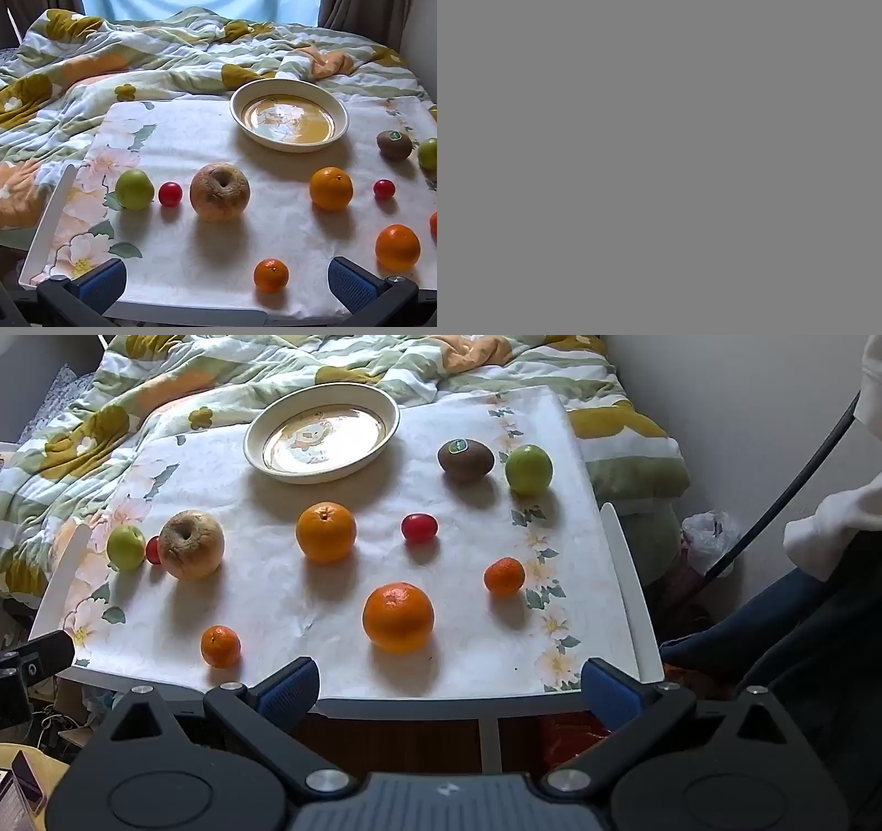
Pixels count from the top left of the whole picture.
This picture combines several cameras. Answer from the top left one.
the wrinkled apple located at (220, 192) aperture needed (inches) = 2.7
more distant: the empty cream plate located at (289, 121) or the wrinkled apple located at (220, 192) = empty cream plate
